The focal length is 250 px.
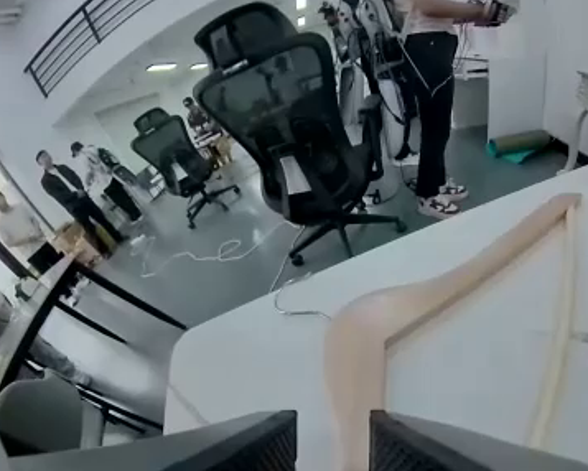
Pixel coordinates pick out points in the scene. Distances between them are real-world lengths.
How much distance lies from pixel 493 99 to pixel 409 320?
7.539 ft

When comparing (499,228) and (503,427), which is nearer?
(503,427)

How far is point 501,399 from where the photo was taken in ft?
0.29

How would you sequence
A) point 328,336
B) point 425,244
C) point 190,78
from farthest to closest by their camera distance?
1. point 190,78
2. point 425,244
3. point 328,336

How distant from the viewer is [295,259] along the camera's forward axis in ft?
4.79

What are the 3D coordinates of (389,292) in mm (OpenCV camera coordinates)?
(72, 41, 174)

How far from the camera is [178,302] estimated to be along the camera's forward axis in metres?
1.69

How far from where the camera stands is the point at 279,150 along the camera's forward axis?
38.39 inches

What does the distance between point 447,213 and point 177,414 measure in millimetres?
1480

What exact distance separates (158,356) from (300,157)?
1.38m

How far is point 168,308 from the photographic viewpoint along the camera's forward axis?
1.68m

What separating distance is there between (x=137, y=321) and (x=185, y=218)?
4.808 ft

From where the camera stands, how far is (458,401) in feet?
0.33

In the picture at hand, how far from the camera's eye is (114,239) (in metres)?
3.52

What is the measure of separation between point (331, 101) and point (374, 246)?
78.1cm

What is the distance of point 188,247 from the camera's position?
2282mm

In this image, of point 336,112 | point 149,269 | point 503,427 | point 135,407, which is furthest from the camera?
point 149,269

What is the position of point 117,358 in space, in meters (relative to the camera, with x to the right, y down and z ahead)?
(-1.308, 0.806, 1.503)

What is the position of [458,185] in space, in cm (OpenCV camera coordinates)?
(109.7, -38.8, 149.8)

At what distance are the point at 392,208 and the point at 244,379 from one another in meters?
1.55

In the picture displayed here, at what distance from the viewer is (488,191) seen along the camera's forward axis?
134.1cm

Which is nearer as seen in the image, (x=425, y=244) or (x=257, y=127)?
(x=425, y=244)

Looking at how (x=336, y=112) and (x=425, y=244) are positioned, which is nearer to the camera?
(x=425, y=244)
